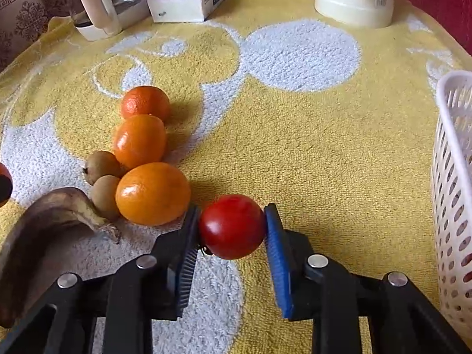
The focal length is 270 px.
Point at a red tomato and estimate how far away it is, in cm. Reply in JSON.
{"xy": [231, 226], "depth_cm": 10.6}
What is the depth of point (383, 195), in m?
0.149
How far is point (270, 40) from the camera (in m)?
0.283
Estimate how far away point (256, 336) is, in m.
0.107
